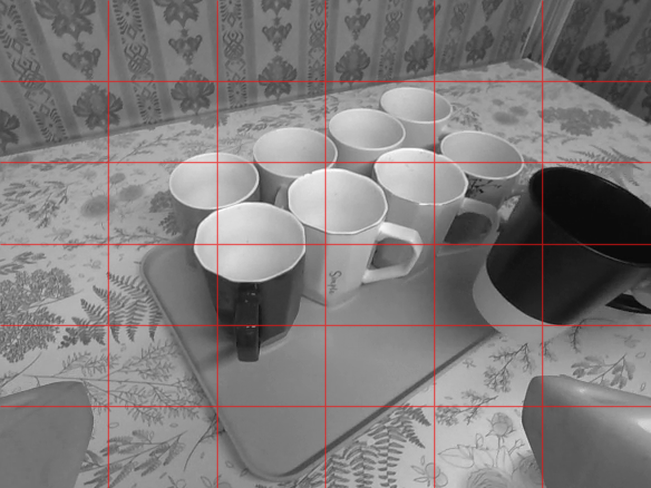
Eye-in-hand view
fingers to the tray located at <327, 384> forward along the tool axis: 0.20 m.
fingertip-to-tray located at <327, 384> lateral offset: Right by 0.02 m.
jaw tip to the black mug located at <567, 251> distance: 0.23 m.
